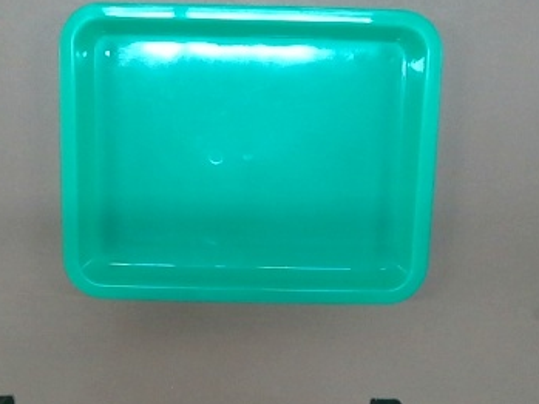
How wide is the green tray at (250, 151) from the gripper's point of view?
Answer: 33.1 cm
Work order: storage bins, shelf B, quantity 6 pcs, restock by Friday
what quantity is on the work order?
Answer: The work order lists 6 pcs.
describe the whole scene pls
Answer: A shiny green rectangular tray sits on a plain brownish-grey surface, with bright light reflecting along its top side. There is nothing in the tray. Two small dark tips, likely the gripper's fingers, poke in at the bottom edge of the frame.
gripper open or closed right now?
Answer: It looks open, as the two dark tips at the bottom edge are well apart.
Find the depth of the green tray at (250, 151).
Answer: 55.4 cm
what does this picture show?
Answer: An empty green plastic tray with rounded corners sitting on a plain brownish-grey surface.
